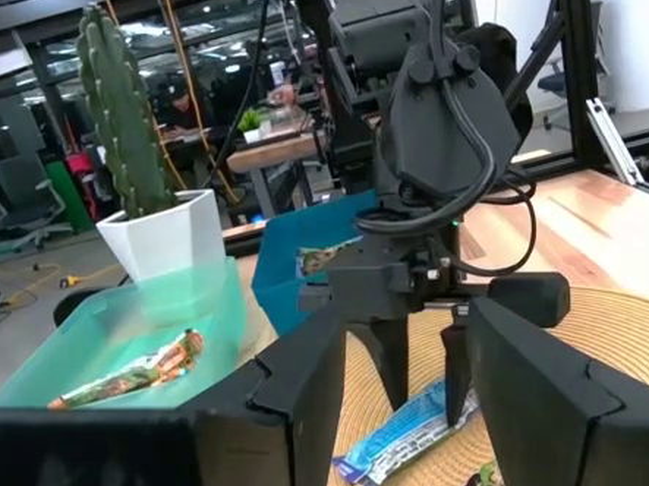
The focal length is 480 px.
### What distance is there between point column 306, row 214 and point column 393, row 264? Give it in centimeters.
approx. 43.3 cm

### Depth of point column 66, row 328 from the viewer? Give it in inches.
approx. 21.4 in

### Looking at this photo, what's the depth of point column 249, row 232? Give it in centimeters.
approx. 83.3 cm

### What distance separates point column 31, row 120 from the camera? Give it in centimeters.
approx. 408.8 cm

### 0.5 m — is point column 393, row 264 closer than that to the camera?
yes

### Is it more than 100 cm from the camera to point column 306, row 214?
no

